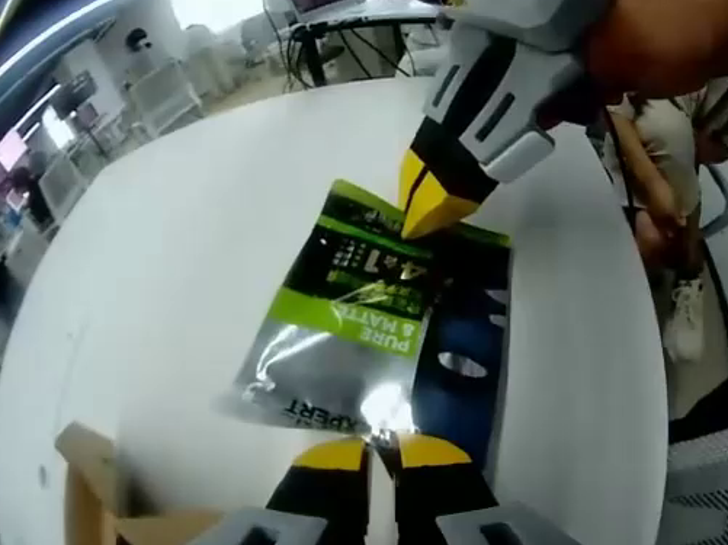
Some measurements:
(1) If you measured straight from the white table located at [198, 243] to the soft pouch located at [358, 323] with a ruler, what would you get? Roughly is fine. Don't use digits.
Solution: Two hundred eleven millimetres
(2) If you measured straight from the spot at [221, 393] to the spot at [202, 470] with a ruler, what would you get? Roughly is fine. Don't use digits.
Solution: Fifty-seven millimetres
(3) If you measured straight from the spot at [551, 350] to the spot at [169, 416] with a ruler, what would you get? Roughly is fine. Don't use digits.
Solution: Two hundred sixty-three millimetres
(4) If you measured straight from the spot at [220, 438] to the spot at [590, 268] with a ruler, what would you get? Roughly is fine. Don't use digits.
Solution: Two hundred seventy-five millimetres
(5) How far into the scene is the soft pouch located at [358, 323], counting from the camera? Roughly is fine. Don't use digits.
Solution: One hundred fifty-three millimetres
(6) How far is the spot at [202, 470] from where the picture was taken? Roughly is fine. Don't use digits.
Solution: One hundred forty-nine millimetres
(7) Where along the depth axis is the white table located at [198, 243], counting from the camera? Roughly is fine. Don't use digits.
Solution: Two hundred seventy-four millimetres
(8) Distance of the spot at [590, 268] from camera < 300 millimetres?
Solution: Yes
